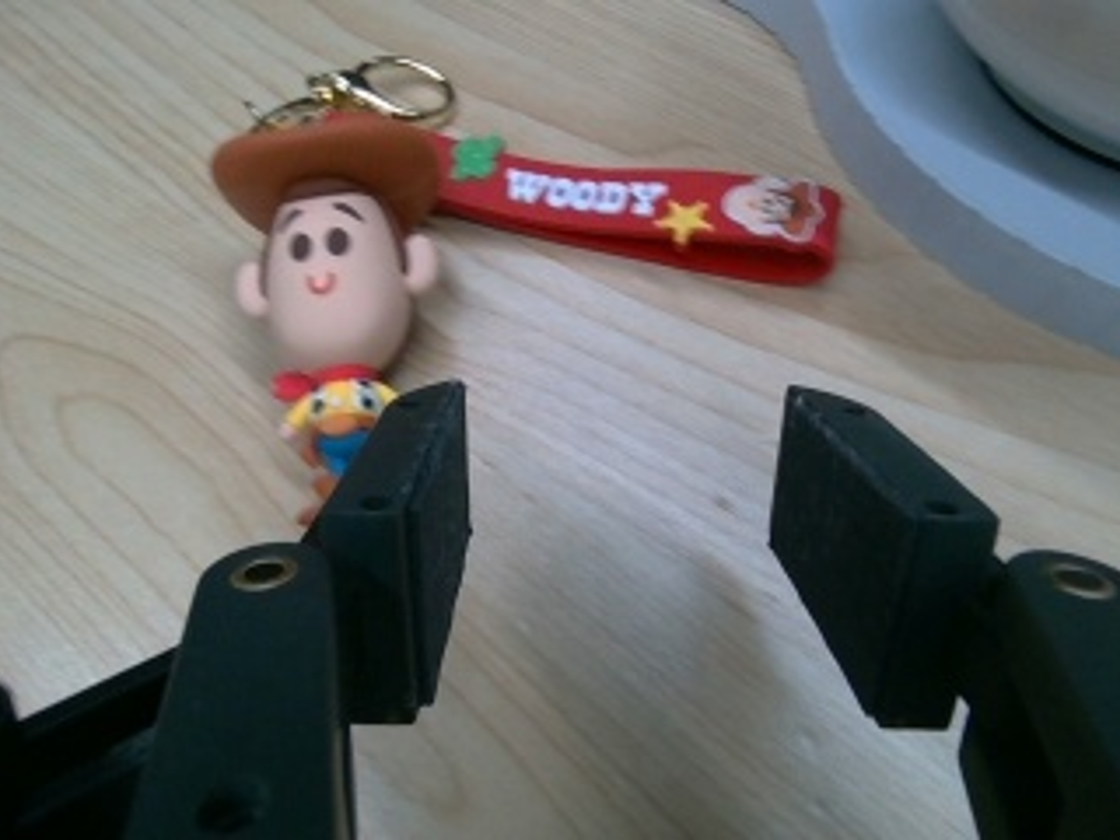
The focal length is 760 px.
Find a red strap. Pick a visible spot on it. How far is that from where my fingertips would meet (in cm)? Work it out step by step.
Where the fingertips would meet: at (621, 478), depth ≈ 11.2 cm
Red strap: at (719, 222), depth ≈ 14.3 cm
Forward = object depth − fingertip depth = 14.3 − 11.2 = 3.1 cm
Right of the fingertips ≈ 2.1 cm
Down from the fingertips ≈ -4.6 cm
Distance = √(forward² + right² + down²) = √(3.1² + 2.1² + (-4.6)²) = 5.9 cm
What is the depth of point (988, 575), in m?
0.07
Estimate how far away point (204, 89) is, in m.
0.18
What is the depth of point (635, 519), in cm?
12.6
